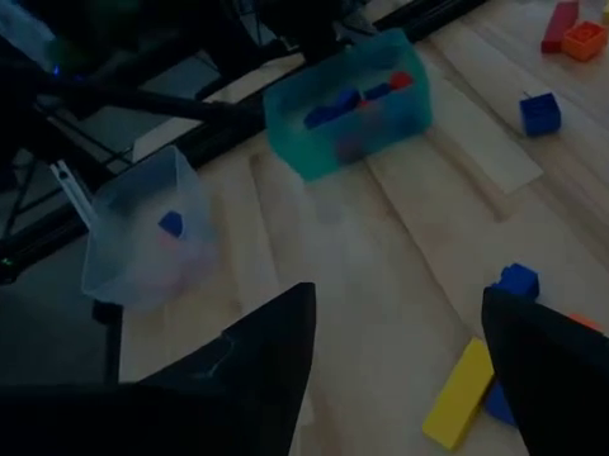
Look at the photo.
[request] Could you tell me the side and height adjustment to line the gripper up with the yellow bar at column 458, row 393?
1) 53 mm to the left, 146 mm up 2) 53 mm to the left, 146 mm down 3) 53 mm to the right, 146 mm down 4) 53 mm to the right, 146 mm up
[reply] 3)
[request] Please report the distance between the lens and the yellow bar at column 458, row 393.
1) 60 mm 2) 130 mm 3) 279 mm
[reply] 3)
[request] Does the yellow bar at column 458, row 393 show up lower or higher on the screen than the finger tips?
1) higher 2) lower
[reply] 2)
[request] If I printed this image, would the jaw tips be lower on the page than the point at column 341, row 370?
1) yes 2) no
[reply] 2)
